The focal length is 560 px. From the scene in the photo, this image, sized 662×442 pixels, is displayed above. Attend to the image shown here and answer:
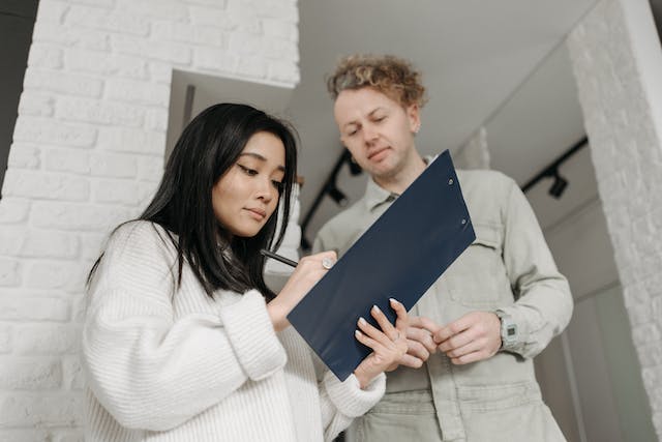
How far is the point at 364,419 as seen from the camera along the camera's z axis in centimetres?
137

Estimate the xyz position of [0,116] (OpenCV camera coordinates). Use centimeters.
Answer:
(-90, -29, 153)

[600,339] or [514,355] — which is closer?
[514,355]

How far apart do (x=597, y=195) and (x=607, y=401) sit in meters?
1.43

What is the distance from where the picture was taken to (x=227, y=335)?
77 centimetres

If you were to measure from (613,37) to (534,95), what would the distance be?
2.81 feet

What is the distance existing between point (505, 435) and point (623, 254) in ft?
4.62

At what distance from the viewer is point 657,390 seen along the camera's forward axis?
210cm

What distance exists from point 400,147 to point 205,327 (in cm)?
94

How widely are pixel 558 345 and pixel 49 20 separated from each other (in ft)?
13.7

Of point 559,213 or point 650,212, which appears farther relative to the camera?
point 559,213

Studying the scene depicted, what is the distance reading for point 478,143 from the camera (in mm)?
3682

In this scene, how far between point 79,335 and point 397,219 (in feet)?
3.08

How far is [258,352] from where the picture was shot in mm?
769

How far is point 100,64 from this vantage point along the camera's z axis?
1677 mm

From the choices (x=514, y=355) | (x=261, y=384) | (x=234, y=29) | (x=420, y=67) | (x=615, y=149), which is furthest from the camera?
(x=420, y=67)

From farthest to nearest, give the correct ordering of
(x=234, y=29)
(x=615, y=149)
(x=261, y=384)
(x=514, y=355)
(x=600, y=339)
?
(x=600, y=339) > (x=615, y=149) > (x=234, y=29) > (x=514, y=355) > (x=261, y=384)

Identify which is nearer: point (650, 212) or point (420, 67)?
point (650, 212)

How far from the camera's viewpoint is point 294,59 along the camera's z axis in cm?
191

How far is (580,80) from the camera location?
2658mm

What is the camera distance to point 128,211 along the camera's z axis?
1.55 meters

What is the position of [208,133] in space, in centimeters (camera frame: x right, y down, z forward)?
(-23, -16, 104)

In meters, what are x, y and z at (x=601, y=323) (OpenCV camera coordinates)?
(1.91, 0.72, 3.95)
